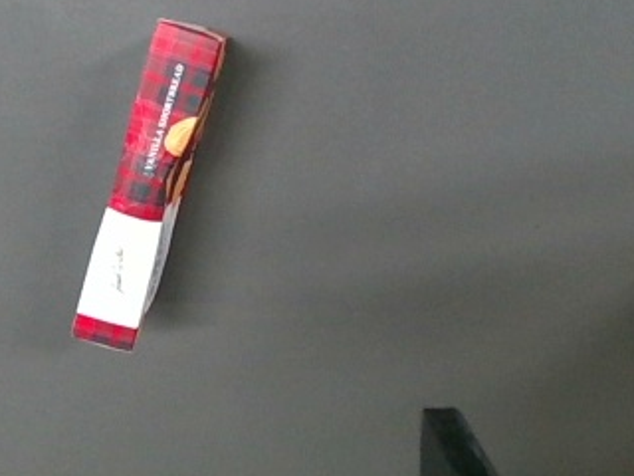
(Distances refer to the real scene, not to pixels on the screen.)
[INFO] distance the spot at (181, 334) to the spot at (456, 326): 20.8 centimeters
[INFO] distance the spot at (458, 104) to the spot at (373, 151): 6.9 centimeters
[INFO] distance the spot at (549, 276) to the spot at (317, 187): 18.6 centimeters
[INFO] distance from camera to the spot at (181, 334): 58.5 centimeters
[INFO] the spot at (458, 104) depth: 55.4 centimeters
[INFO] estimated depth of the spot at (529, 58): 54.9 centimeters
